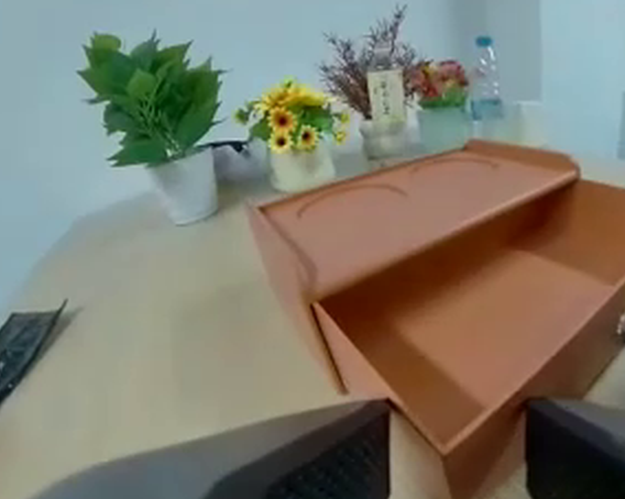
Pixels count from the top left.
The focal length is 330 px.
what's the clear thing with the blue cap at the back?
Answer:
it's a plastic bottle.
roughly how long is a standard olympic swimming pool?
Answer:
50 metres
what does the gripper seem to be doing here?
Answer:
opening or closing a drawer
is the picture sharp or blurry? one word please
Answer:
blurry
Camera-to-point at (478,78) range?
Answer:
Estimated at 57 cm.
What depth does the camera see the drawer @ (494,328) at?
Answer:
Maybe 19 cm.
